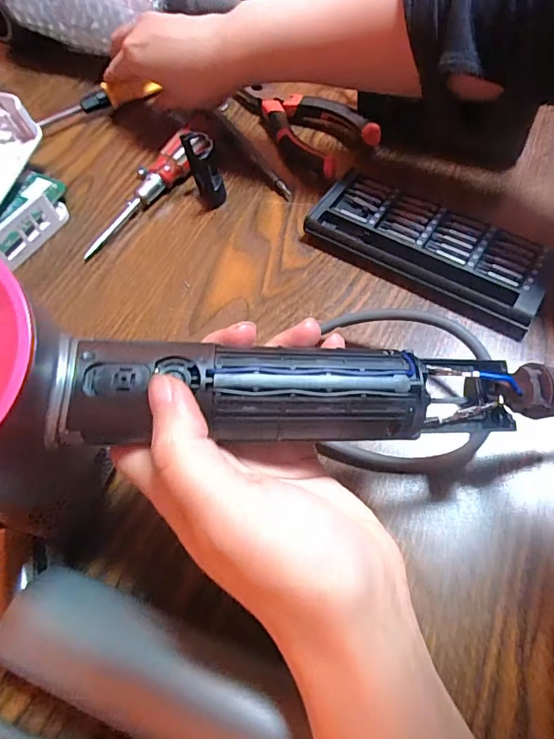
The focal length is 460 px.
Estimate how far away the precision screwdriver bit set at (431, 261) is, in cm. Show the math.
Opposite edges: (322, 195), (542, 301)
True size across the line of sight ≈ 15.8 cm
Apparent size = √((542 − 322)² + (301 − 195)²) = 244 px
Distance = focal length × true size / apparent size = 460 × 15.8 / 244 = 29.8 cm
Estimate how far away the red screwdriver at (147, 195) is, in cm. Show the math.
Opposite edges: (199, 132), (85, 262)
True size across the line of sight ≈ 12.4 cm
Apparent size = √((199 − 85)² + (262 − 132)²) = 173 px
Distance = focal length × true size / apparent size = 460 × 12.4 / 173 = 33.0 cm
